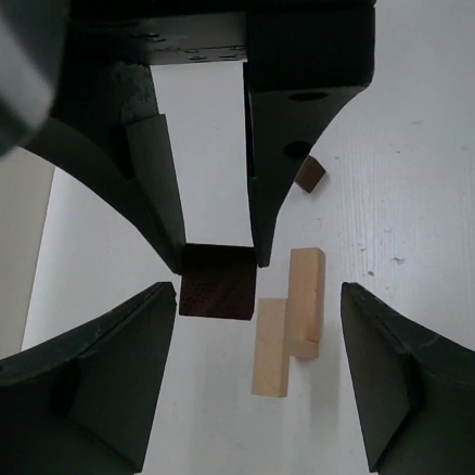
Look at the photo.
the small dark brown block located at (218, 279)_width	2.9 cm
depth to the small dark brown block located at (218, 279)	17.0 cm
